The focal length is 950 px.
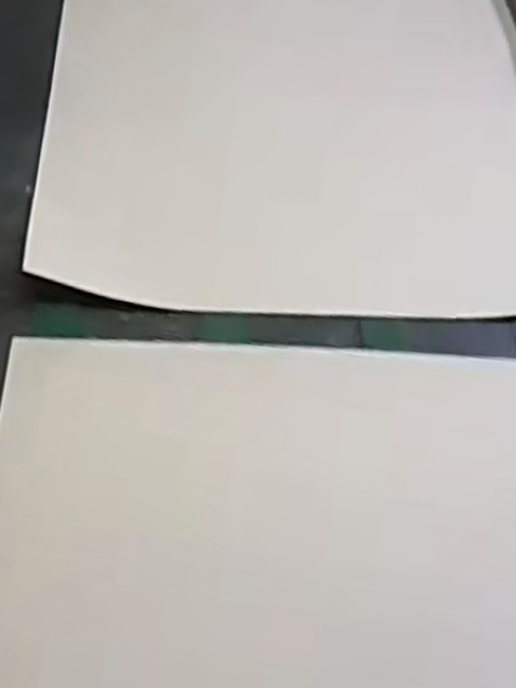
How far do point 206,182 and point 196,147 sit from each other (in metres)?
0.038

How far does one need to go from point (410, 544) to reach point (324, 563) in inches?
2.68

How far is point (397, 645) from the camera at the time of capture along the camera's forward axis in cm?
74.0

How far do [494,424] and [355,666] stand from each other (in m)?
0.211

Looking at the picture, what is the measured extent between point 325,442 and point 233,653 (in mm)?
174

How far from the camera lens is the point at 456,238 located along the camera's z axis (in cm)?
78.8

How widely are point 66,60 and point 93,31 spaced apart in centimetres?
5.7

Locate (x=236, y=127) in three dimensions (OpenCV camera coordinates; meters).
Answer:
(-0.020, -0.201, 0.867)

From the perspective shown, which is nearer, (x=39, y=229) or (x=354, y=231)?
(x=39, y=229)

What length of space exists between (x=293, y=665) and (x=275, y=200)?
1.245 feet

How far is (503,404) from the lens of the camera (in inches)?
28.80

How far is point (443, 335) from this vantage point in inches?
29.31

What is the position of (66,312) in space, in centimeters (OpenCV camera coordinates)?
(-14.4, -2.4, 70.7)

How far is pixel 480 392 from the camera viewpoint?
2.421 ft

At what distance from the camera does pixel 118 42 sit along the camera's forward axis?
2.938ft

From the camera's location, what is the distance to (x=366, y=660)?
0.741m

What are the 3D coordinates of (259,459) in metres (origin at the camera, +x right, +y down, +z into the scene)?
(0.001, 0.090, 0.757)

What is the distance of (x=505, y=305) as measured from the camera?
74.0cm

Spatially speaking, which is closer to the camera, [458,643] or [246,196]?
[458,643]

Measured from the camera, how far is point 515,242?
770 millimetres
